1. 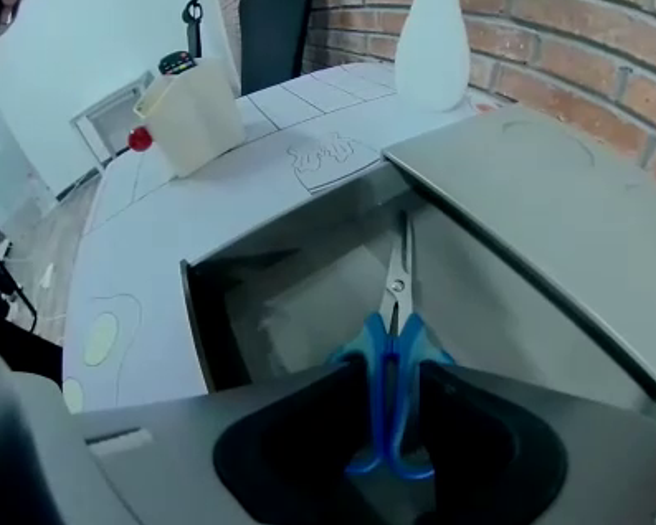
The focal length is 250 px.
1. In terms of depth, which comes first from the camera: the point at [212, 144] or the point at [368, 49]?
point at [212, 144]
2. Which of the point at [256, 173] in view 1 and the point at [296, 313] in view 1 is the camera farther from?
point at [256, 173] in view 1
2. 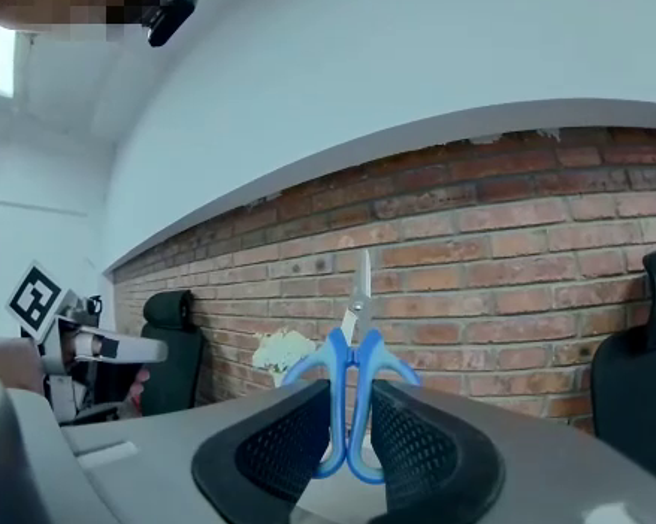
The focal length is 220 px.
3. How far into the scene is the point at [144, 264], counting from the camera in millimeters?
1400
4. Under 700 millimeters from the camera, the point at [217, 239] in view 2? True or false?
False
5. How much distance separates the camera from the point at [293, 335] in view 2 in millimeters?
505
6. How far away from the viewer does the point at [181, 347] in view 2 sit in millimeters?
816
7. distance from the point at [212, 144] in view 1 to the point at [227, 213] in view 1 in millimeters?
115
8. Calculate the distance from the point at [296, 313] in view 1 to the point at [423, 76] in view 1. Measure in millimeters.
307
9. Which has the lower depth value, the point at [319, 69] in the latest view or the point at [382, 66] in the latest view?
point at [382, 66] in the latest view
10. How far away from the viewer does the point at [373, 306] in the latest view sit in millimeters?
510
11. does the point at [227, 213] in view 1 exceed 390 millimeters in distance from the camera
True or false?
False
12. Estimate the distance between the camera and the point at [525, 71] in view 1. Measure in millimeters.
210
